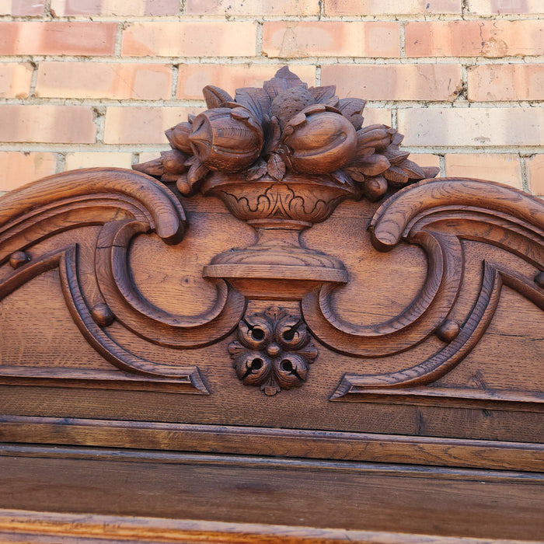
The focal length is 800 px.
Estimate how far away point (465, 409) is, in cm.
94.1
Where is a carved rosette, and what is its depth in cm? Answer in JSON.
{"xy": [272, 350], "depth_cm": 95.0}
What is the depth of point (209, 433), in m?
0.937
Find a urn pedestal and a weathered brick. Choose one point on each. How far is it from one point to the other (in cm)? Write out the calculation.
Urn pedestal: at (278, 233), depth ≈ 98.1 cm
Weathered brick: at (231, 77), depth ≈ 122.5 cm
Gap in the image plane ≈ 25.9 cm
Depth gap = 122.5 - 98.1 = 24.4 cm
Straight-line distance = √(gap in the image plane² + depth gap²) = √(25.9² + 24.4²) = 35.6 cm
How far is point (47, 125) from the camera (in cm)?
122.5
